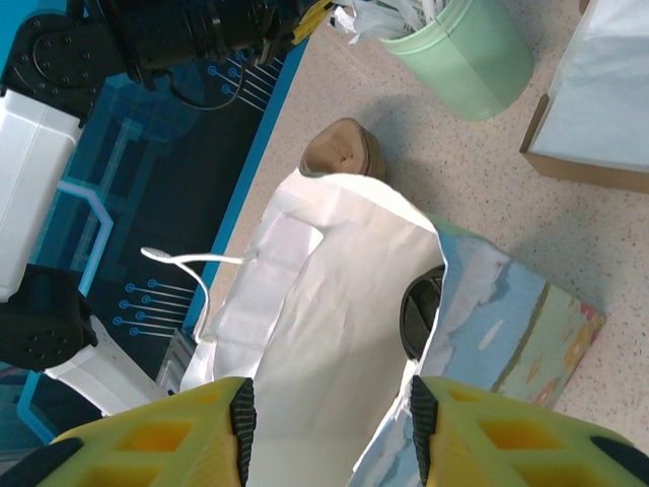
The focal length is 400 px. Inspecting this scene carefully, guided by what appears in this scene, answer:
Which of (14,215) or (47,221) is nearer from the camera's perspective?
(14,215)

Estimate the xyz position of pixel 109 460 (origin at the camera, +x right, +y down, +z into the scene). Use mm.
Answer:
(-32, 31, 58)

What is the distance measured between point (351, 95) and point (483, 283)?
0.531 meters

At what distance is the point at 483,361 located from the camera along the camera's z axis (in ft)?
0.718

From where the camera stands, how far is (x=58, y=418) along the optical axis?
0.774 metres

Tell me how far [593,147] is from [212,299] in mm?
685

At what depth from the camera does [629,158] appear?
1.000 ft

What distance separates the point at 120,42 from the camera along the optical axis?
0.298 meters

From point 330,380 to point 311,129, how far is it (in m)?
0.494

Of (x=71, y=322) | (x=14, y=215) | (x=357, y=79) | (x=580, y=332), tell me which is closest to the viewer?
(x=580, y=332)

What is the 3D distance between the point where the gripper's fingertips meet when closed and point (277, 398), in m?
0.237

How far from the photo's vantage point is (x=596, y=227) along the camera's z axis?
351mm

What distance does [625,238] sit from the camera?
0.333 meters

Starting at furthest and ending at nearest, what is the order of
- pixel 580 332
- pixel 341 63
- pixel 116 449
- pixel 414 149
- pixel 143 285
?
pixel 143 285 > pixel 341 63 > pixel 414 149 > pixel 580 332 > pixel 116 449

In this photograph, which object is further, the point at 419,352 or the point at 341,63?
the point at 341,63

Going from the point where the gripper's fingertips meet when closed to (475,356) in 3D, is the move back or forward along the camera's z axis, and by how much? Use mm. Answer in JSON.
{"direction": "forward", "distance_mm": 121}

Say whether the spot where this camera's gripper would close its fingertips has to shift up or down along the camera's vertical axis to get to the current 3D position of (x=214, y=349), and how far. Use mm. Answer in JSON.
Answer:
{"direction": "down", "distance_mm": 35}

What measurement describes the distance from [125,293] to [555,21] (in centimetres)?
82.5

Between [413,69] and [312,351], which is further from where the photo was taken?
[413,69]

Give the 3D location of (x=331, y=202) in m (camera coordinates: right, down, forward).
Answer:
(0.003, -0.029, 0.259)

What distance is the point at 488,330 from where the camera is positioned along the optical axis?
21.2cm

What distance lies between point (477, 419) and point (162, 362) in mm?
936

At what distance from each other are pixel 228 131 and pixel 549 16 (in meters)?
0.604

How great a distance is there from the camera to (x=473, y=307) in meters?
0.197

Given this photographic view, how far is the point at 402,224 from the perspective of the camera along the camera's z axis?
307mm

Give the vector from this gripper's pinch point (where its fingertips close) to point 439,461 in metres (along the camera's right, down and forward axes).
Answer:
(0.020, 0.005, -0.020)

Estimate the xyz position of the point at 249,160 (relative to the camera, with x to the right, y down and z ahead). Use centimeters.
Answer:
(-16.4, -18.7, 85.7)
